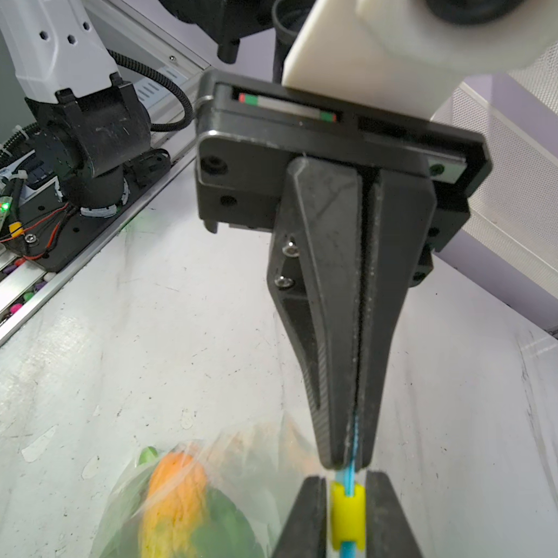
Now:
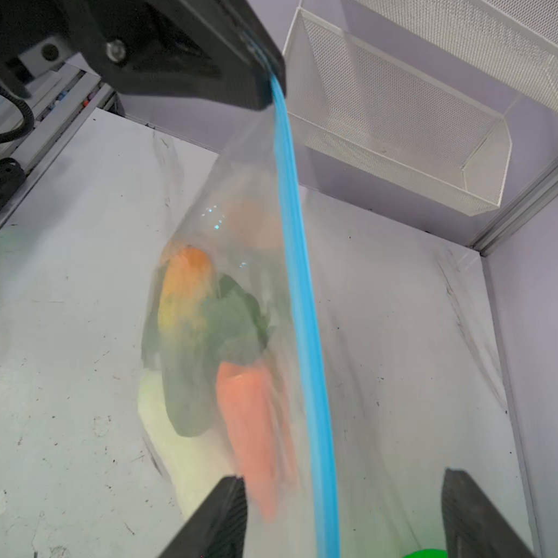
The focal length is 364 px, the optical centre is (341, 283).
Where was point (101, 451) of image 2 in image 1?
[182, 444]
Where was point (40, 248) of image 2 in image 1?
[169, 236]
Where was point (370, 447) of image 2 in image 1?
[423, 519]
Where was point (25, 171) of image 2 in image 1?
[171, 162]
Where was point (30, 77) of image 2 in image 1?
moved
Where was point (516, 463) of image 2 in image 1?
out of view
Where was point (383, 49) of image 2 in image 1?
[522, 128]
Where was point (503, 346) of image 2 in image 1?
out of view
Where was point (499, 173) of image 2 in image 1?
out of view
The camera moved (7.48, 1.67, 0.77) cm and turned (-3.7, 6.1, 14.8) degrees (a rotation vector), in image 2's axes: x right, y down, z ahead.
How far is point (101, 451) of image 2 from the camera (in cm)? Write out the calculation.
Same point in image 1: (182, 444)
Lens distortion: small, but non-square pixels can throw off triangulation
Depth by eye ≈ 34.8 cm
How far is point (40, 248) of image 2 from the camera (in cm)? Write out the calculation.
Same point in image 1: (169, 236)
Lens distortion: small
With the camera's turn undone = (169, 236) rotated by (3.7, -6.1, -14.8) degrees = (108, 263)
Disparity in x = 108 − 40 = 68 px
Pixels from centre = 108 − 341 = -233 px
Depth = (focal length × move right − pixels from centre × move ahead) ÷ disparity = (364 × 7.48 − (-233) × 0.77) ÷ 68 = (2722.72 − (-179.41)) ÷ 68 = 2902.13 ÷ 68 = 42.7 cm
